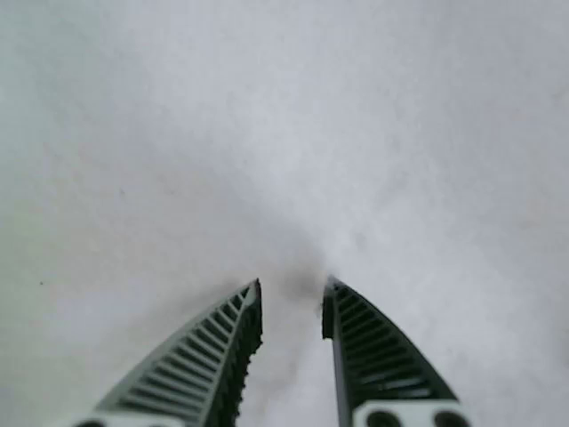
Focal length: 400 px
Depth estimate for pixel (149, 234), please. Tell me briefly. Pixel (149, 234) appears at a camera distance of 0.142 m.
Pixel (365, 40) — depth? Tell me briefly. The camera is separated from pixel (365, 40) by 0.137 m.
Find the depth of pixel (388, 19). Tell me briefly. Pixel (388, 19) sits 0.137 m from the camera.
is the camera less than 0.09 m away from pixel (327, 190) Nope.
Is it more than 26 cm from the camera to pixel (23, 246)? Nope.
